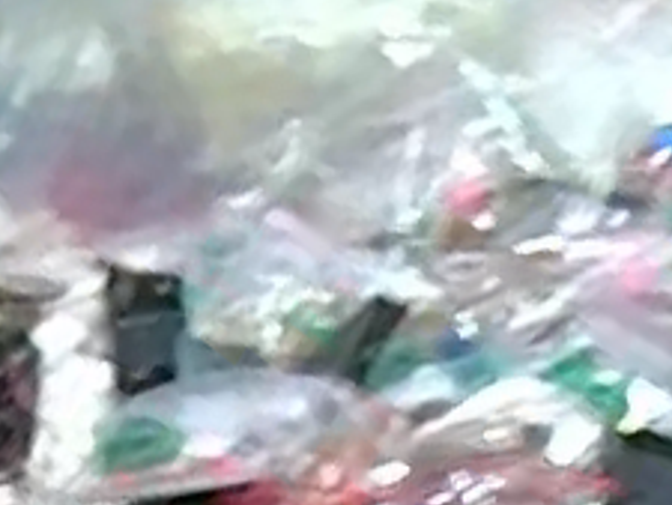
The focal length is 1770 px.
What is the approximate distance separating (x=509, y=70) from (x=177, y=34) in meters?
0.16

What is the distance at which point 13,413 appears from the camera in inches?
23.96

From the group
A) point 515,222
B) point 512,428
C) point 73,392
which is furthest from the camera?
point 515,222

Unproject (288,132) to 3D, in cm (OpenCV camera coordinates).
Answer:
(-2.3, -5.7, 84.2)

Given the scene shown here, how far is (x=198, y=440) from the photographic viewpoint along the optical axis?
540mm

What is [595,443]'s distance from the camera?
538 millimetres

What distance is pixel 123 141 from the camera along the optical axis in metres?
0.78

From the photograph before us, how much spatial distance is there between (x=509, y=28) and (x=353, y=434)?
0.32m

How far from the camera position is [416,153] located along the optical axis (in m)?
0.78

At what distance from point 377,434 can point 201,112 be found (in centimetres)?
32.6

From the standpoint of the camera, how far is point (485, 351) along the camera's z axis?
602 mm

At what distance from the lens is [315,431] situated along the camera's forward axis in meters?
0.54

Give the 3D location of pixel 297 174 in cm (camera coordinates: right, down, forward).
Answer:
(-1.9, -3.8, 85.3)

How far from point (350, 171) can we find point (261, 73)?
6.8 cm

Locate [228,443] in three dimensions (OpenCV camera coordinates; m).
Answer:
(-0.032, 0.058, 0.534)

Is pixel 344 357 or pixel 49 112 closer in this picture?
pixel 344 357

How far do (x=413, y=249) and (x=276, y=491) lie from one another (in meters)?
0.31

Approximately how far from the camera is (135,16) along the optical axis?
847 millimetres

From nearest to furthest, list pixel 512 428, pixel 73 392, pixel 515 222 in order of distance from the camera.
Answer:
pixel 512 428
pixel 73 392
pixel 515 222

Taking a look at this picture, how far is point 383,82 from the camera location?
776 mm

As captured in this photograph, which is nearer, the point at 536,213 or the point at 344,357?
the point at 344,357

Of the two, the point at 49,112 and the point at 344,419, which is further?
the point at 49,112

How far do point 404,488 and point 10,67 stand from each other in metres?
0.39
